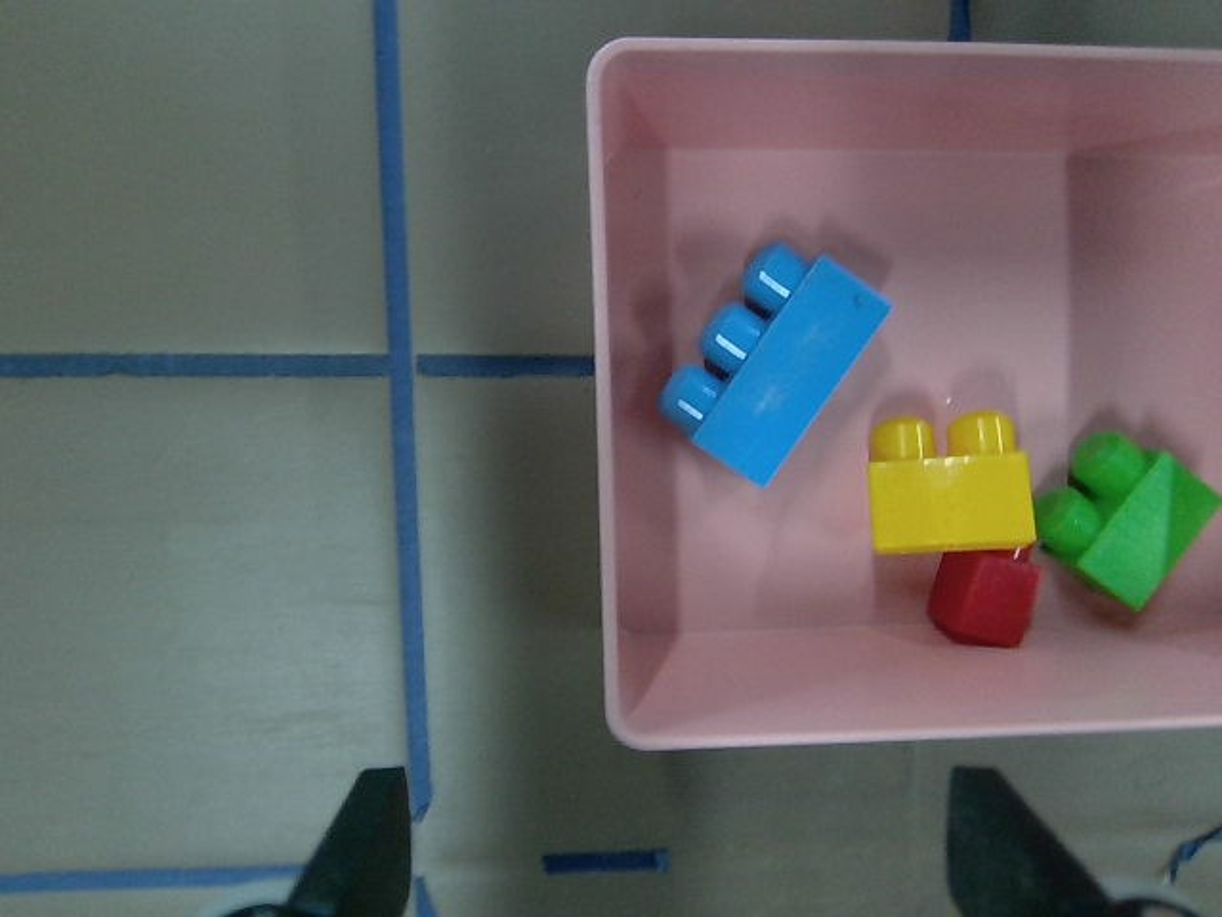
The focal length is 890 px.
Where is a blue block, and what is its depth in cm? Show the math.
Location: (778, 354)
Endpoints: (707, 452), (837, 263)
Size in pixels = √((837 - 707)² + (452 - 263)²) = 229 px
Actual size ≈ 9.4 cm
Distance from the camera = focal length × actual size / size in pixels = 890 × 9.4 / 229 = 36.5 cm
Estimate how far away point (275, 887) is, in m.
0.421
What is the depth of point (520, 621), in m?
0.413
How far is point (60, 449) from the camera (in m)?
0.397
